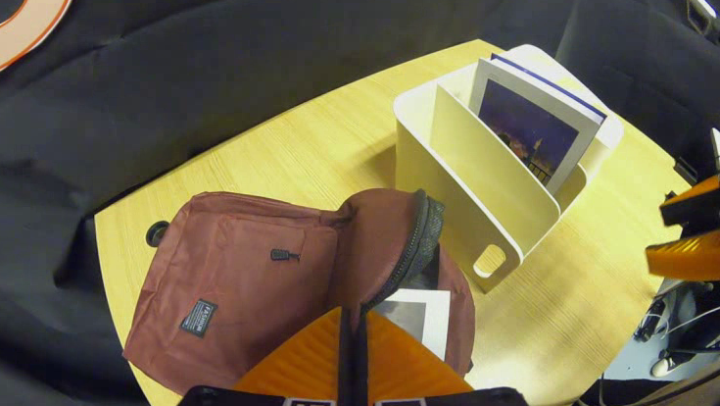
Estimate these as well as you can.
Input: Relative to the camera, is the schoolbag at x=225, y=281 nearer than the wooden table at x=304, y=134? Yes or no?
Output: yes
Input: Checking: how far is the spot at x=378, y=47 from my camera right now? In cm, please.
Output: 60.1 cm
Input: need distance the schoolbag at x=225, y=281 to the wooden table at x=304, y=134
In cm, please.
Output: 37.4 cm
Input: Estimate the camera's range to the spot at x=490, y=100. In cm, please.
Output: 36.1 cm
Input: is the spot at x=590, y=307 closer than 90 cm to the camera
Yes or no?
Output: yes
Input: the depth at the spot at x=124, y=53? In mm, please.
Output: 288 mm
